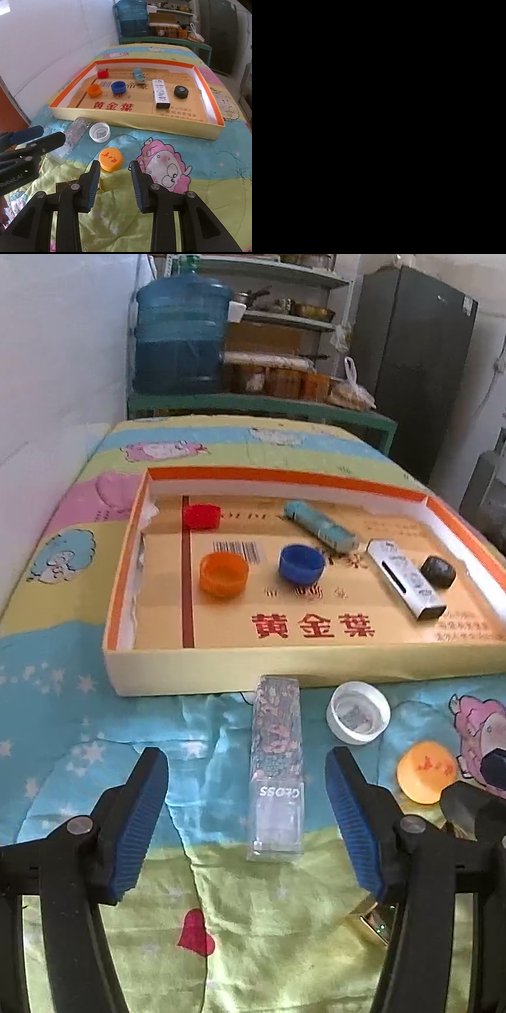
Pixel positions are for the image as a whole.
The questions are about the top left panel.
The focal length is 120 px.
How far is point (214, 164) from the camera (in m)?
0.119
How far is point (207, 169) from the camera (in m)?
0.118
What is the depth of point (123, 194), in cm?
12.3
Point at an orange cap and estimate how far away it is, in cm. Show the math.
Position in the image: (111, 159)
Endpoints: (107, 147), (114, 171)
Span in pixels = √((114 − 107)² + (171 − 147)²) = 25 px
Physical span ≈ 3.1 cm
Depth = focal length × physical span ÷ span in pixels = 120 × 3.1 ÷ 25 = 14.9 cm
